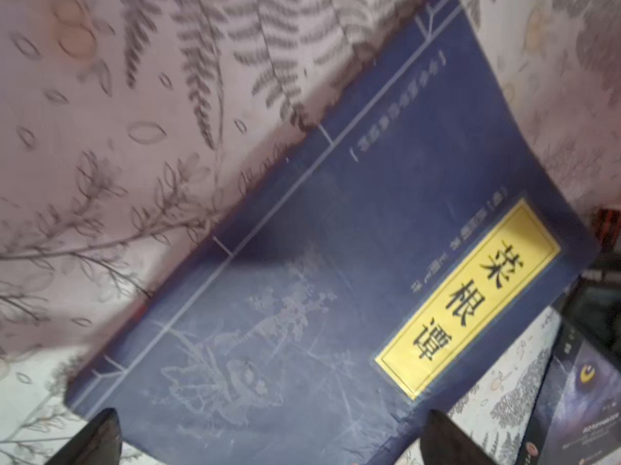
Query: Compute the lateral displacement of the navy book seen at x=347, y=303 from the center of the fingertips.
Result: The side-to-side move that centers the gripper on the navy book seen at x=347, y=303 is 3 centimeters to the right.
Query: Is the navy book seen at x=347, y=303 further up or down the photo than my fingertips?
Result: In the photo, the navy book seen at x=347, y=303 appears further up.
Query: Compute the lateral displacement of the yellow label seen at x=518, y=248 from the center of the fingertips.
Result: The side-to-side move that centers the gripper on the yellow label seen at x=518, y=248 is 12 centimeters to the right.
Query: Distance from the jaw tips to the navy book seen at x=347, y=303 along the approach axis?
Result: The along-axis distance from the fingertips to the navy book seen at x=347, y=303 works out to 5 centimeters.
